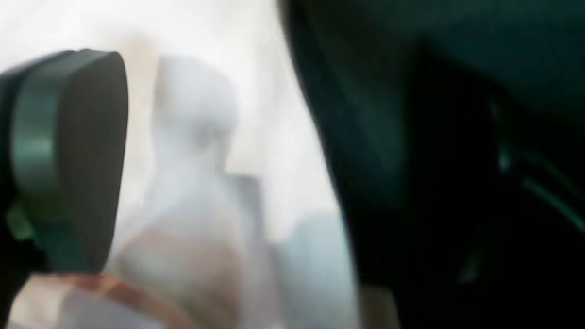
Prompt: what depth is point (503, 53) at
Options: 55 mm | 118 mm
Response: 118 mm

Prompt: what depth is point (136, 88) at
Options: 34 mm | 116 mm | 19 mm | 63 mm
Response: 116 mm

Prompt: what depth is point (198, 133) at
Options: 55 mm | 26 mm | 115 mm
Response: 115 mm

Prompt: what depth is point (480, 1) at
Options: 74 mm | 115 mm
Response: 115 mm

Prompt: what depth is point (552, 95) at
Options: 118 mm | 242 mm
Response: 118 mm

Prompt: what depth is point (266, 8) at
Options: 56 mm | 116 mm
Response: 116 mm

